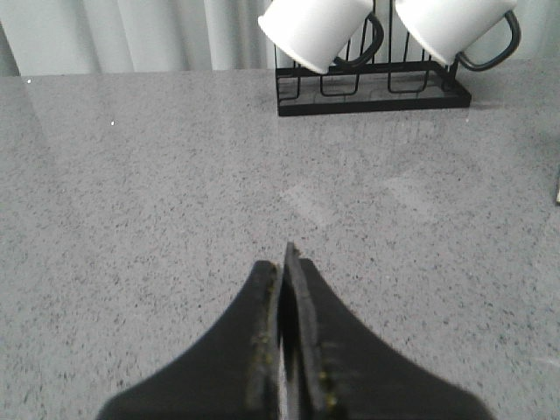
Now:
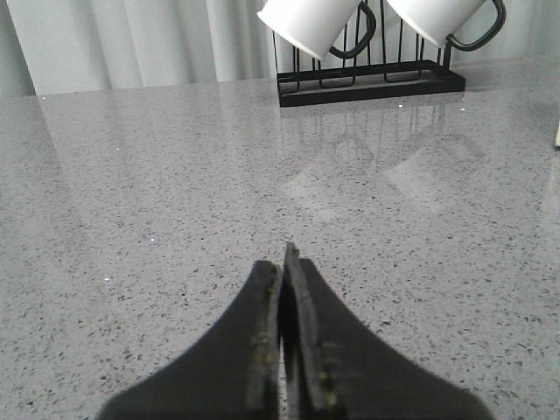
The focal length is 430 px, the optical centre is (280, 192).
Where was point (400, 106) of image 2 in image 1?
[401, 121]
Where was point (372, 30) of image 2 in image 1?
[378, 43]
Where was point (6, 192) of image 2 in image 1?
out of view
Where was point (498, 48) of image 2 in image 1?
hidden
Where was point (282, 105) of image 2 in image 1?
[280, 113]
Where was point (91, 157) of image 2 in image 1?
[80, 176]
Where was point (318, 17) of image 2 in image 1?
[322, 32]
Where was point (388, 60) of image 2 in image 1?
[392, 59]
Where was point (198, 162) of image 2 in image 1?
[191, 192]
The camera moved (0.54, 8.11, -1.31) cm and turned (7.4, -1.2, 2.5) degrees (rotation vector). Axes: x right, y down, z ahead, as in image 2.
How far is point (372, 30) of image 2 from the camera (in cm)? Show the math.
Match in image 1: (378, 43)
Lens distortion: small
Without the rotation = (378, 43) rotated by (-7.4, 1.2, -2.5) degrees = (379, 98)
Shift in y = 98 - 30 = 68 px
Pixels from centre = 98 - 192 = -94 px
Depth = (focal length * move down - pixels from centre * move ahead) / shift = (430 * 8.11 - (-94) * (-1.31)) / 68 = (3487.3 - 123.14) / 68 = 3364.16 / 68 = 49.5 cm
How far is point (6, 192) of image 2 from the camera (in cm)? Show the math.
Match in image 1: out of view, so can't triangulate
Depth by eye ~ 37.1 cm
